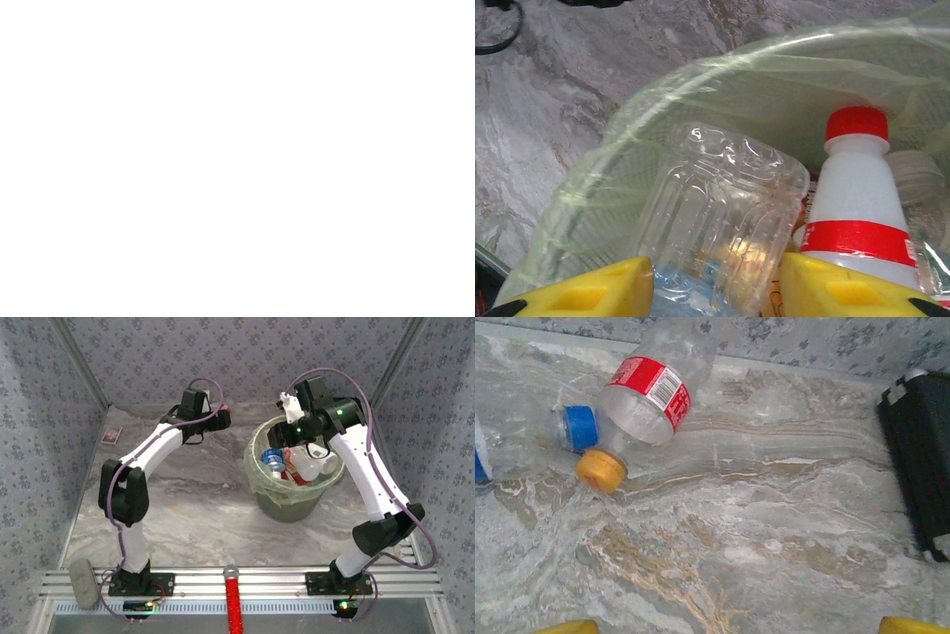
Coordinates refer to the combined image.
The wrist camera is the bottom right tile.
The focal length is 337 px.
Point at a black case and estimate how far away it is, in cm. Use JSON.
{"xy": [946, 462], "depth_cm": 33.0}
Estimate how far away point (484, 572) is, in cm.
21.7
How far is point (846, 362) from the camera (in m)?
0.42
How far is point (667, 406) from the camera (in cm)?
23.9
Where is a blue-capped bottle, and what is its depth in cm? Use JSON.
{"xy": [579, 427], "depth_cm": 23.3}
